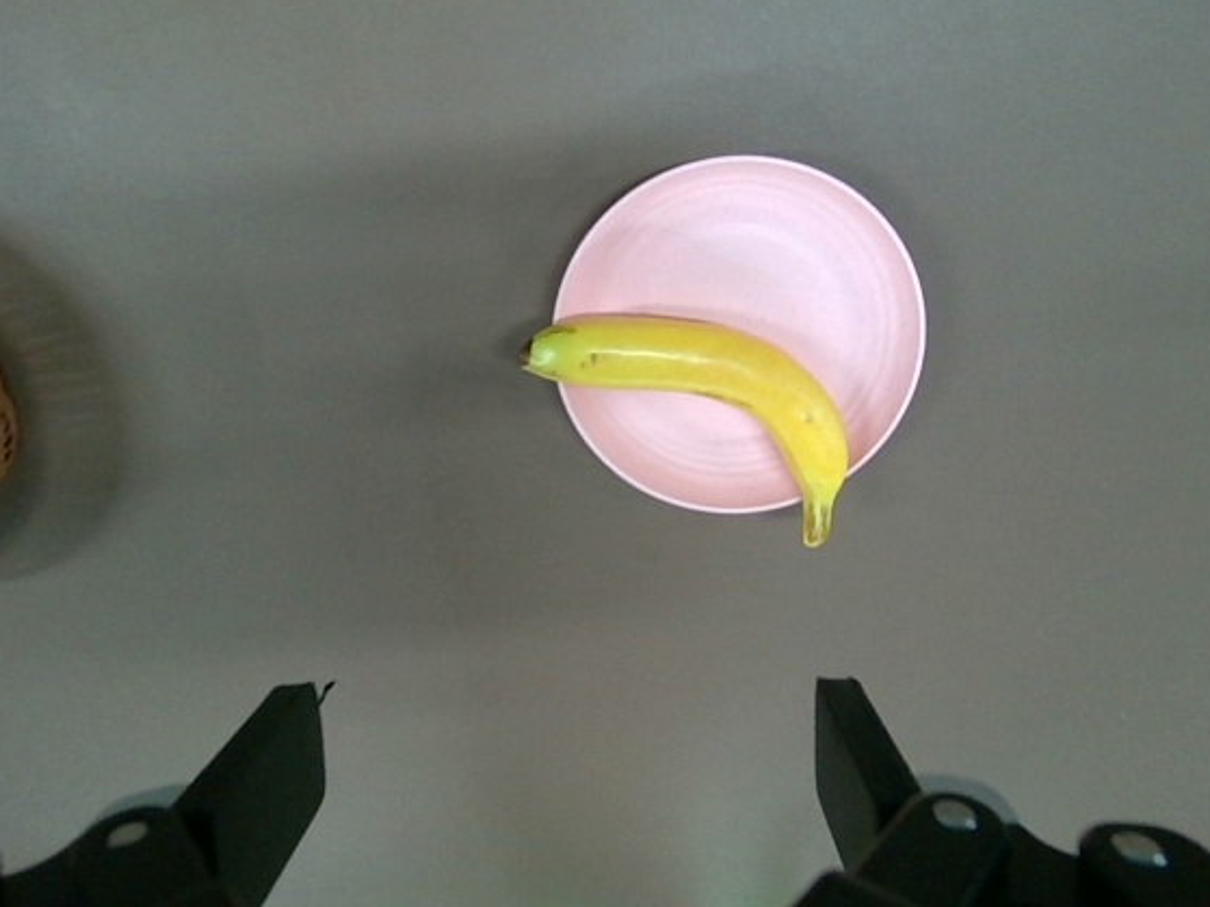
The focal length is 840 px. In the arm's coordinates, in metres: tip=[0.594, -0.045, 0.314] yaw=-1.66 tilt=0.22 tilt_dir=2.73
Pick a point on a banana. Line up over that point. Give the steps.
Banana: pixel (654, 353)
Spot straight below the gripper: (635, 334)
Gap right in the picture ≈ 0.010 m
Gap up in the picture ≈ -0.009 m
Picture right, in the arm's axes = (cos(yaw), sin(yaw)) = (cos(-1.66), sin(-1.66)) = (-0.089, -0.996)
Picture up, in the arm's axes = (-sin(yaw), cos(yaw)) = (0.996, -0.089)
Move = gap right * picture right + gap up * picture up = 0.010 * (-0.089, -0.996) + (-0.009) * (0.996, -0.089) = (-0.010, -0.009) m
Goal = tip + move = (0.594, -0.045) + (-0.010, -0.009) = (0.584, -0.054) m
Length of the move = sqrt((-0.010)^2 + (-0.009)^2) = 0.013 m
Lined up before the move (within 0.02 m)? 0.013 < 0.02, so yes
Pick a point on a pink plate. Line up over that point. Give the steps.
Pink plate: pixel (760, 245)
Spot straight below the gripper: (635, 334)
Gap right in the picture ≈ 0.066 m
Gap up in the picture ≈ 0.039 m
Picture right, in the arm's axes = (cos(yaw), sin(yaw)) = (cos(-1.66), sin(-1.66)) = (-0.089, -0.996)
Picture up, in the arm's axes = (-sin(yaw), cos(yaw)) = (0.996, -0.089)
Move = gap right * picture right + gap up * picture up = 0.066 * (-0.089, -0.996) + 0.039 * (0.996, -0.089) = (0.033, -0.069) m
Goal = tip + move = (0.594, -0.045) + (0.033, -0.069) = (0.627, -0.114) m
Length of the move = sqrt(0.033^2 + (-0.069)^2) = 0.076 m
Lined up before the move (within 0.02 m)? 0.076 >= 0.02, so no
